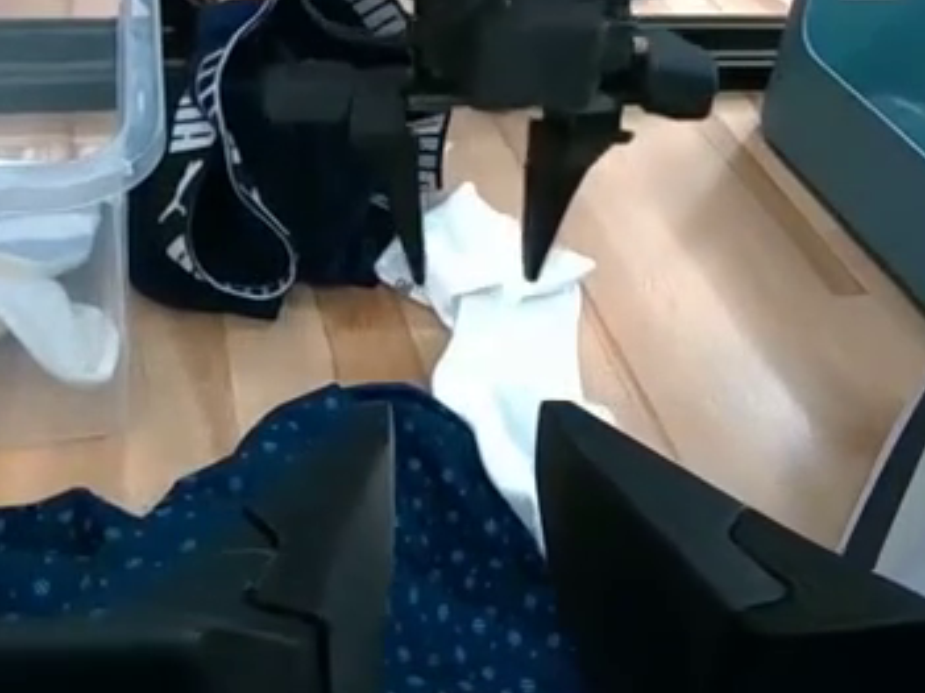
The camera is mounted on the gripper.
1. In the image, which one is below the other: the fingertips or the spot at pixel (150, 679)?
The spot at pixel (150, 679).
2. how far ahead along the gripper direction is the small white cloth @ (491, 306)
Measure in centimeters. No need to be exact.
Approximately 30 centimeters.
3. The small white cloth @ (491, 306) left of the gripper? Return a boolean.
False
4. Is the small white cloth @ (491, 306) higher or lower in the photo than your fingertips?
Higher.
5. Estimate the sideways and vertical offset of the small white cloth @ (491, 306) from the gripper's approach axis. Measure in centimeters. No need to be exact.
Right: 3 centimeters, down: 10 centimeters.
